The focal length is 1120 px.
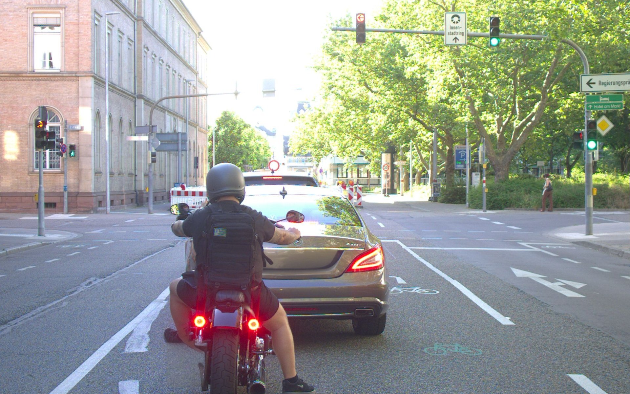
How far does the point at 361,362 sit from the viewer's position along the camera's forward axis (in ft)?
30.5

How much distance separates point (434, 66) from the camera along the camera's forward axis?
5941 centimetres

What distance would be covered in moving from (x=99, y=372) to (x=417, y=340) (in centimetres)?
320

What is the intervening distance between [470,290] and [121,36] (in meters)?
40.9

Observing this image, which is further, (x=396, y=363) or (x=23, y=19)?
(x=23, y=19)

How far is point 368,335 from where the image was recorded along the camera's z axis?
33.4 feet

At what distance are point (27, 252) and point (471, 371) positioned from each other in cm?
1722

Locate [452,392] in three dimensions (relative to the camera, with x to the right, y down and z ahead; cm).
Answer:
(101, 143, 812)

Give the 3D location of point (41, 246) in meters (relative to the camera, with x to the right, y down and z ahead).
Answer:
(-6.27, 1.23, 25.94)

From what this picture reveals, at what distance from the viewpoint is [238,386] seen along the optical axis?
6.66 m

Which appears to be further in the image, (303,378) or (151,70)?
(151,70)

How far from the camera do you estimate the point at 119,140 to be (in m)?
48.7

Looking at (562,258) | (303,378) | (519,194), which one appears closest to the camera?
(303,378)

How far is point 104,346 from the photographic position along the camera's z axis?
406 inches

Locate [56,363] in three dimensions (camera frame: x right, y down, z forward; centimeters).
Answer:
(-214, 142, 941)

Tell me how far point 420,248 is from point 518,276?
693cm

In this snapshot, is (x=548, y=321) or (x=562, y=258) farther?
(x=562, y=258)

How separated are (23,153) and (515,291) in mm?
36337

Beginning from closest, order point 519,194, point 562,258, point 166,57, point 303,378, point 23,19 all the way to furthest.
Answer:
1. point 303,378
2. point 562,258
3. point 23,19
4. point 519,194
5. point 166,57

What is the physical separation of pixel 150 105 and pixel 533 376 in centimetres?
5329

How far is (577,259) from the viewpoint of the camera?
2218cm

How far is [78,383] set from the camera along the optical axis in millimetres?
8506

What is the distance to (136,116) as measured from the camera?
189 feet
